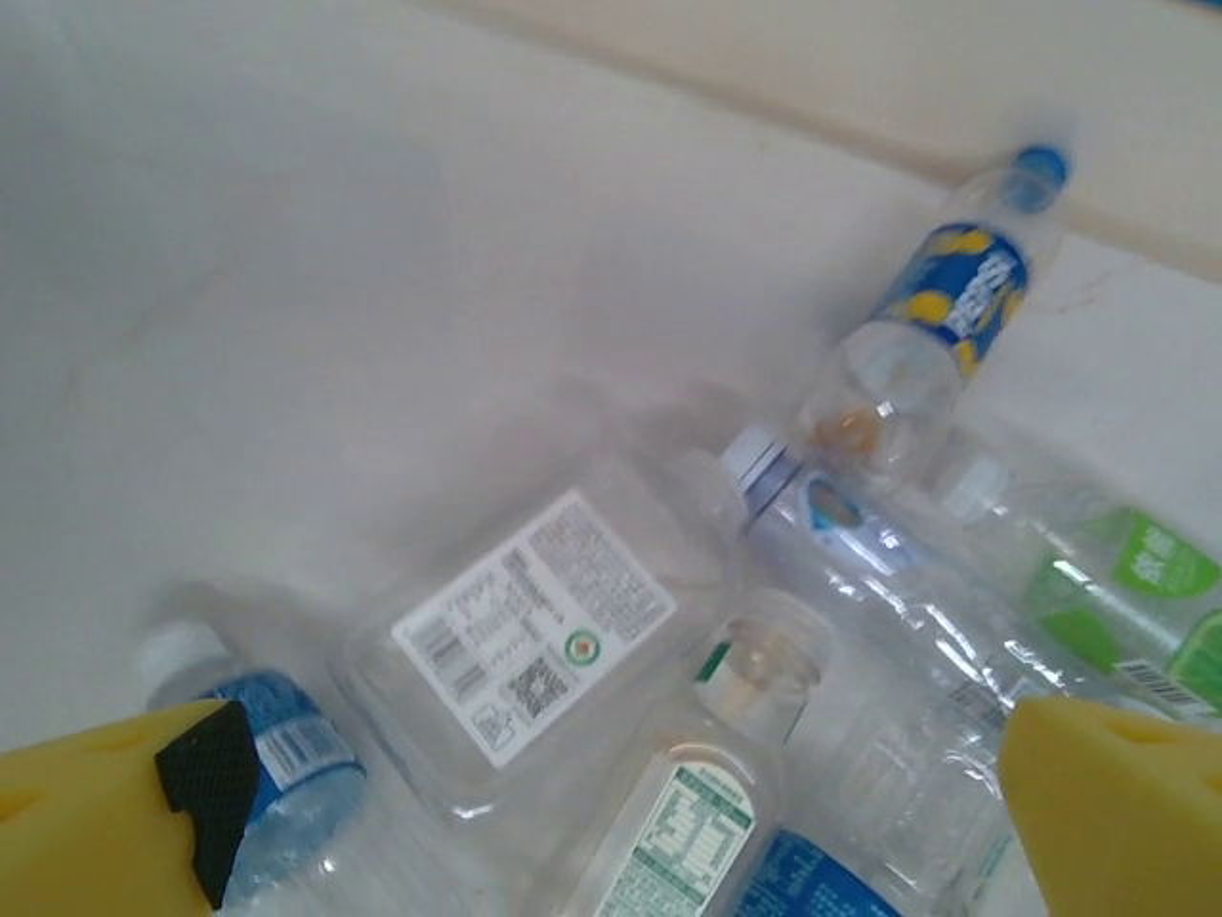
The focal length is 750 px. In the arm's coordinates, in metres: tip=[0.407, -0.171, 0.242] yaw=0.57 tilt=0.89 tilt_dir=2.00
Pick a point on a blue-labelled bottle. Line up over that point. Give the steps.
Blue-labelled bottle: at (875, 411)
Where the gripper would land: (535, 774)
Gap right in the picture ≈ 0.135 m
Gap up in the picture ≈ 0.139 m
Picture right, in the arm's axes = (cos(yaw), sin(yaw)) = (cos(0.57), sin(0.57)) = (0.842, 0.540)
Picture up, in the arm's axes = (-sin(yaw), cos(yaw)) = (-0.540, 0.842)
Move = gap right × picture right + gap up × picture up = 0.135 × (0.842, 0.540) + 0.139 × (-0.540, 0.842) = (0.039, 0.190) m
Target = tip + move = (0.407, -0.171) + (0.039, 0.190) = (0.446, 0.019) m
Distance to move = √(0.039² + 0.190²) = 0.194 m
Lined up before the move (within 0.02 m)? 0.194 ≥ 0.02, so no
